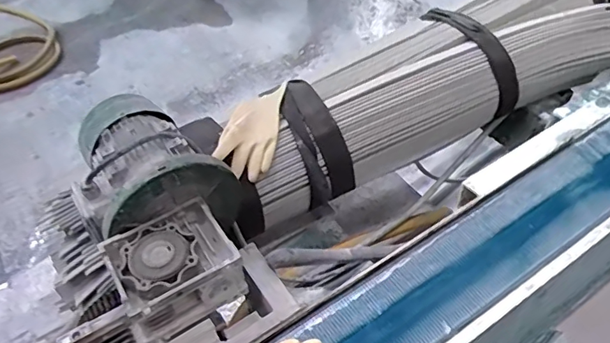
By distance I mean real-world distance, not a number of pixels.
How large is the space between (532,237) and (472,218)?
0.266 ft

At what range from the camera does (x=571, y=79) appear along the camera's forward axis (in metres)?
1.011

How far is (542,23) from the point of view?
3.262ft

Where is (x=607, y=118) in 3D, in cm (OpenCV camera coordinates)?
(49.6, -8.6, 82.6)

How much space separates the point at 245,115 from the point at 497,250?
47.5cm

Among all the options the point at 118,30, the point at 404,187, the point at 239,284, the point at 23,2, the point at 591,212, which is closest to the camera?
the point at 239,284

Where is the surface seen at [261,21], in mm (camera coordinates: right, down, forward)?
(-172, -590, 1978)

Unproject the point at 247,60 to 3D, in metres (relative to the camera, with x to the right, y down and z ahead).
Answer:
(-0.217, -0.416, 1.894)

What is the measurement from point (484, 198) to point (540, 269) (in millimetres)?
123

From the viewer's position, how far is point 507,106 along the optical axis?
1013 mm

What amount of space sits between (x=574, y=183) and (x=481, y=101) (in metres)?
0.270

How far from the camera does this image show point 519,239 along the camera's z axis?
685 mm

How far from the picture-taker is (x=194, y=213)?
660 millimetres

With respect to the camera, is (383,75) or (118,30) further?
(118,30)

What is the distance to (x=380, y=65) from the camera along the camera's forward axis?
3.213 feet

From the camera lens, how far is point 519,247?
2.219 ft

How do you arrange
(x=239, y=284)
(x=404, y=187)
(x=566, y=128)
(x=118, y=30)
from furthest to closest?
(x=118, y=30) > (x=404, y=187) > (x=566, y=128) > (x=239, y=284)

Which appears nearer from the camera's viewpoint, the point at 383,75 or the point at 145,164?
the point at 145,164

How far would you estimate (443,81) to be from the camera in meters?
0.946

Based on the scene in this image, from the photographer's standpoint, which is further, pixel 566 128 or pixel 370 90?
pixel 370 90

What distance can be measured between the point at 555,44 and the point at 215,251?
76.5cm

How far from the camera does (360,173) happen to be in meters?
0.944

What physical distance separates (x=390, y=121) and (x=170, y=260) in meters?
0.501
